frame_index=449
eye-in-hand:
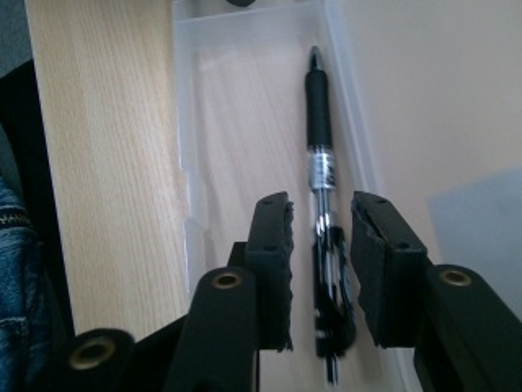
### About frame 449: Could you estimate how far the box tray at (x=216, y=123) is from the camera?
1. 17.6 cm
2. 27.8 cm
1

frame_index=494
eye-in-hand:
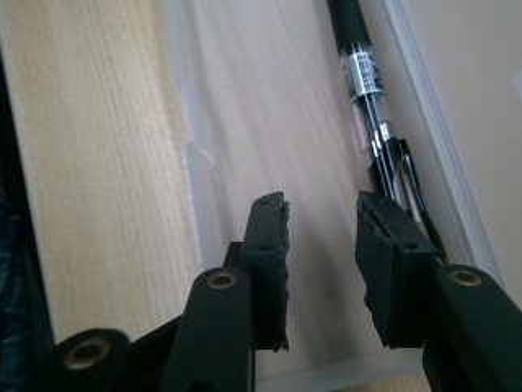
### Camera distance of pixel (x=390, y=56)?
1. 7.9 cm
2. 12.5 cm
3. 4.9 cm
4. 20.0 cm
2

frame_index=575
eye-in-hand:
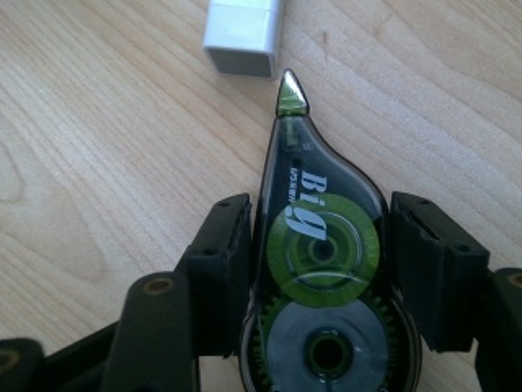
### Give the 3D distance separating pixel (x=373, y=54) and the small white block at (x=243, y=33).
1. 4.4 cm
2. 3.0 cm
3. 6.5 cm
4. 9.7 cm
1

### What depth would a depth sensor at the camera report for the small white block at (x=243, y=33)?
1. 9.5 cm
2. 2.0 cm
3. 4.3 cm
1

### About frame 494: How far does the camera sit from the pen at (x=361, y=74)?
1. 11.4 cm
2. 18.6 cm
1

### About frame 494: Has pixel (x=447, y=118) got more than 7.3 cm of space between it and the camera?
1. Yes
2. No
1

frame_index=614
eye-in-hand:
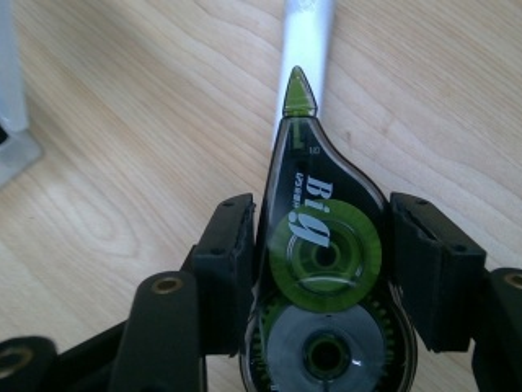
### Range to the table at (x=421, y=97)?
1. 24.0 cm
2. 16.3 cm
2

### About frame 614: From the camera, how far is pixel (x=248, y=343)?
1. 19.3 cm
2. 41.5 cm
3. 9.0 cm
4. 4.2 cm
3

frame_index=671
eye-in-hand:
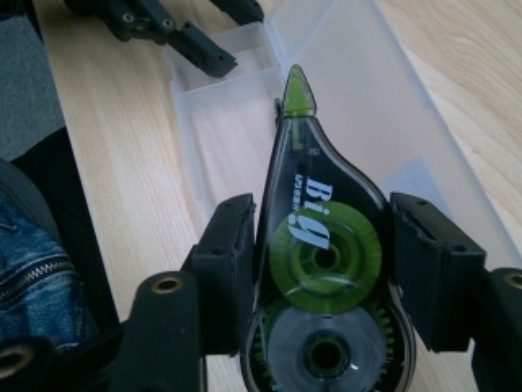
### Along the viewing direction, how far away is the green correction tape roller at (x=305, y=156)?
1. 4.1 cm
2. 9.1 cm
2

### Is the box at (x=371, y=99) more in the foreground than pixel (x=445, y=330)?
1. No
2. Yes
1

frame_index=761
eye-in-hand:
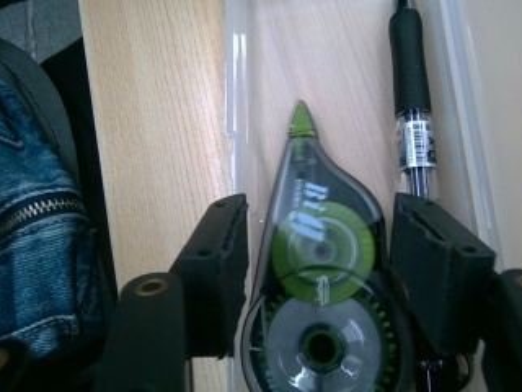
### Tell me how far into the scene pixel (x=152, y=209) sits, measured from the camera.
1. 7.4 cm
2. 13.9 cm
2

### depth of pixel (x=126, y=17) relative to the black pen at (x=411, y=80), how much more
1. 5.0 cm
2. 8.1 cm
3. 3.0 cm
1

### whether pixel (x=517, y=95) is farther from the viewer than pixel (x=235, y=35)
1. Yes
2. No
2

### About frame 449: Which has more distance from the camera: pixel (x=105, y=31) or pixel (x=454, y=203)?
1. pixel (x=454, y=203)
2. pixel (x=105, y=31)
2

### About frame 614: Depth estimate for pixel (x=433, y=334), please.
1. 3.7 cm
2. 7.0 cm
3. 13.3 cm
2

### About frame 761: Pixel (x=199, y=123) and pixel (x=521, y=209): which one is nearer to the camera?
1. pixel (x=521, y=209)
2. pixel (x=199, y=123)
1

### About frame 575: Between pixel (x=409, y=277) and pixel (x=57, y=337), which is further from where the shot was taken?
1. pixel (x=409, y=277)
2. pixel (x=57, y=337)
2

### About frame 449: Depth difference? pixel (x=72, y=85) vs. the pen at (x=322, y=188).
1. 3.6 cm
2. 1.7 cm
1

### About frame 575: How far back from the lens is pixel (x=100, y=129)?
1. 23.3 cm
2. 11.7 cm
2

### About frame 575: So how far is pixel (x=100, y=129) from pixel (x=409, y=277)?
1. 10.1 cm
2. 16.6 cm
1

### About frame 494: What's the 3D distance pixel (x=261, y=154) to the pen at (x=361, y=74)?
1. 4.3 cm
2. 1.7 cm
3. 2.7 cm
1

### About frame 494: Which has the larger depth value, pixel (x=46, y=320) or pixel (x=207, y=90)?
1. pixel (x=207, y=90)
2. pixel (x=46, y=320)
2

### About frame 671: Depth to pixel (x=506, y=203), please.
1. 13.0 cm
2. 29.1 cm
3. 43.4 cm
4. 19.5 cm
4

